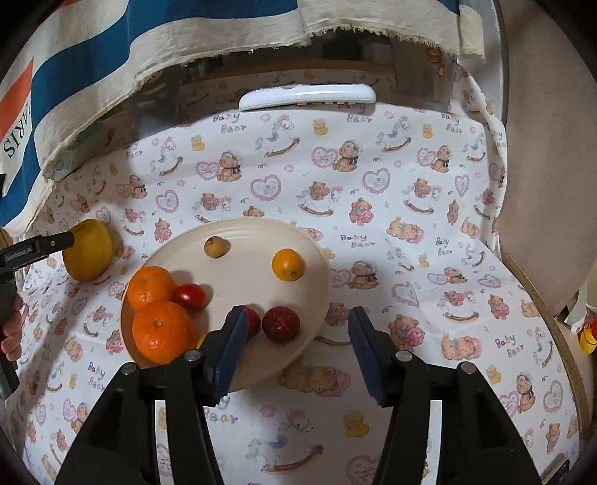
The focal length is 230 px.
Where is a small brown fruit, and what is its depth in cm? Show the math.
Location: (216, 246)
Edge pixels: (209, 257), (223, 238)
Size in the image = √((223 - 209)² + (257 - 238)²) = 24 px
Physical size ≈ 2.5 cm
Depth = focal length × physical size / size in the image = 230 × 2.5 / 24 = 24.0 cm
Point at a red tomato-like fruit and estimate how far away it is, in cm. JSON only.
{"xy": [189, 296], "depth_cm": 17.3}
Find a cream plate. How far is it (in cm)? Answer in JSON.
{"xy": [261, 231], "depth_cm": 24.6}
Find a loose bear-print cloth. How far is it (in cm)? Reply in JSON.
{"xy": [373, 156], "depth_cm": 23.6}
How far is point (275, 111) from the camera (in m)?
0.200
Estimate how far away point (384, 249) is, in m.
0.238
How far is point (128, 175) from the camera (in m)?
0.221
